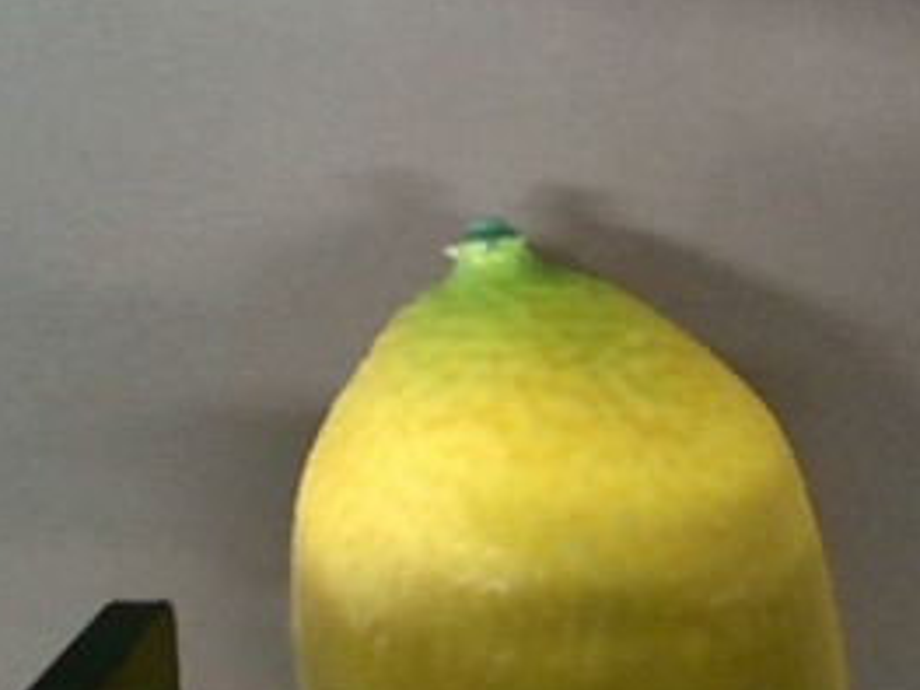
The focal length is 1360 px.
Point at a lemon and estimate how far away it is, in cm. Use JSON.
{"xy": [557, 555], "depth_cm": 13.7}
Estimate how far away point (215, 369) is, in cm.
18.4
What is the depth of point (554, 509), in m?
0.14
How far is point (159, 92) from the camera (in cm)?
17.3
